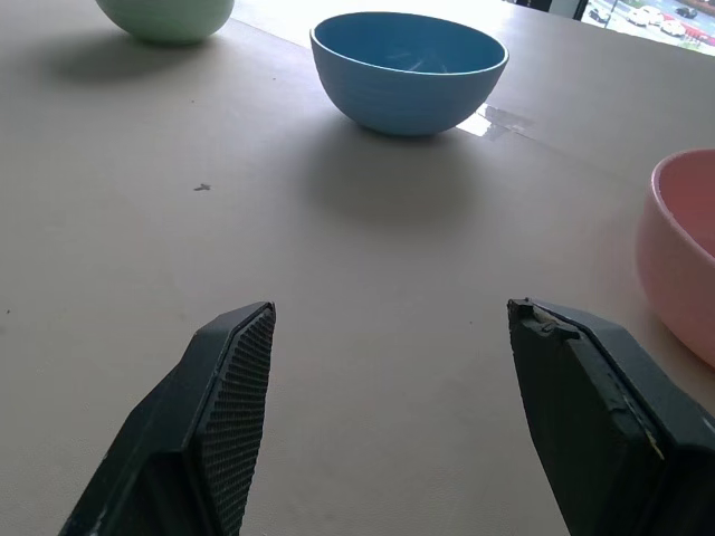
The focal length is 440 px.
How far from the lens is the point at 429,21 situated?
1.104 feet

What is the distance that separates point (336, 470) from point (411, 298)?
0.283ft

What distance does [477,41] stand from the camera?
1.058 feet

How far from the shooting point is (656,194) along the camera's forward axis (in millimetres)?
172

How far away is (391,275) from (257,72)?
26.0cm

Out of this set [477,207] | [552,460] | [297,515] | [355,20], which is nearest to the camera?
[552,460]

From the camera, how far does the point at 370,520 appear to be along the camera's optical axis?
0.419 feet

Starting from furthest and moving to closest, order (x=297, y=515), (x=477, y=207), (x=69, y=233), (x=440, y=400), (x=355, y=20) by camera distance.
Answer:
1. (x=355, y=20)
2. (x=477, y=207)
3. (x=69, y=233)
4. (x=440, y=400)
5. (x=297, y=515)

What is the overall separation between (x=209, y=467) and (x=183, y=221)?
18.2 cm

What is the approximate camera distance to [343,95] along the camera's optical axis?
0.904ft

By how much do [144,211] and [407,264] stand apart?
0.451ft

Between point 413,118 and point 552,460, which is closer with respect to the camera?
point 552,460

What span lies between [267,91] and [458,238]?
21.1 centimetres

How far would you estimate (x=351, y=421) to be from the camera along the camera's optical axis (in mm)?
150

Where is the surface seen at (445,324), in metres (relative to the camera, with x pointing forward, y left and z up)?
(0.189, -0.040, -0.024)

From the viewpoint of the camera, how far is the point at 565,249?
0.774ft

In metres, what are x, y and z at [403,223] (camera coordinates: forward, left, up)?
(0.239, -0.028, 0.024)

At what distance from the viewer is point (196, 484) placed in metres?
0.060

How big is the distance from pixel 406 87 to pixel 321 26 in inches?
3.42

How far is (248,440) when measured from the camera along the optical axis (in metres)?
0.080

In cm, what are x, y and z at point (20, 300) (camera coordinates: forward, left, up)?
(17.9, 13.6, -1.4)

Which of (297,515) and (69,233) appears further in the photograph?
(69,233)

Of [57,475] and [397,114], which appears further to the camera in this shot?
[397,114]
